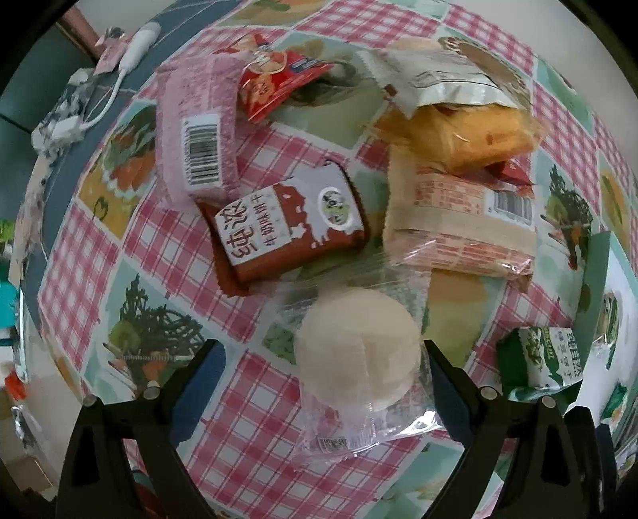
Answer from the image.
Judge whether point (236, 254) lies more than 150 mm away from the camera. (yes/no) No
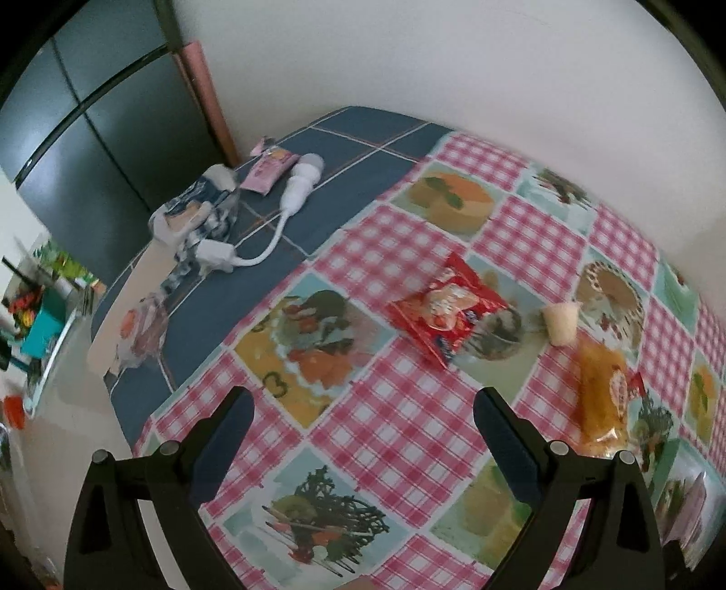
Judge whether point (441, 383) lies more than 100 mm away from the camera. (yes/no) Yes
